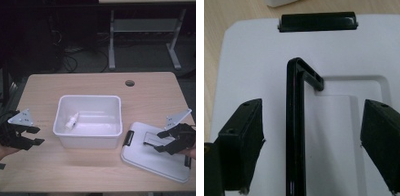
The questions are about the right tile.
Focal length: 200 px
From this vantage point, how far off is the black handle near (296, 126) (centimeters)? 9.0 centimeters
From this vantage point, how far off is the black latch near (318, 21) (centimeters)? 17.8 centimeters
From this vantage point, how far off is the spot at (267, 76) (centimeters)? 16.5 centimeters
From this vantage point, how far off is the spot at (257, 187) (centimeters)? 13.7 centimeters
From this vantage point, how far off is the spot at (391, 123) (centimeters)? 7.9 centimeters
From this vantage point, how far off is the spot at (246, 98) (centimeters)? 16.0 centimeters
